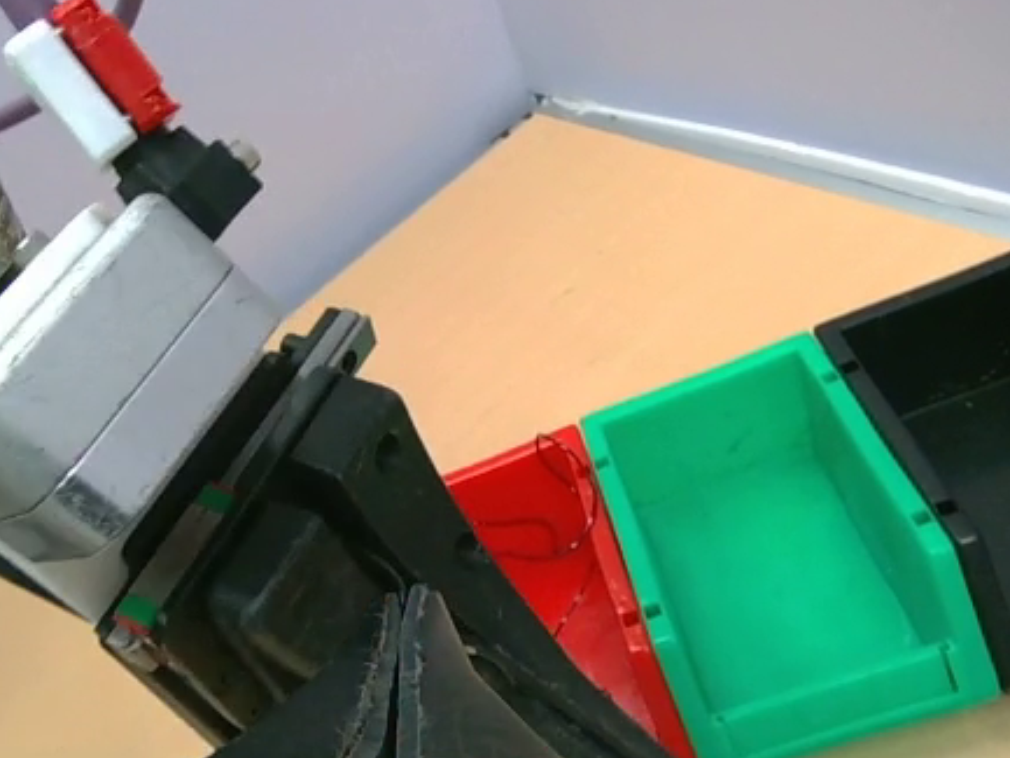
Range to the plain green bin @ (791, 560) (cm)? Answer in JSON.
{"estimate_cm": 45.8}
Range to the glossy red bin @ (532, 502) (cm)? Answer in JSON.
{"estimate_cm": 49.3}
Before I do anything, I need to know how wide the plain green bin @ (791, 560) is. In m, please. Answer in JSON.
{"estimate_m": 0.118}
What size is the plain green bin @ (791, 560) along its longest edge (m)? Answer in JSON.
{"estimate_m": 0.180}
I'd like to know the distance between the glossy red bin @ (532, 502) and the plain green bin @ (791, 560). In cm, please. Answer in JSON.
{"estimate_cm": 13.4}
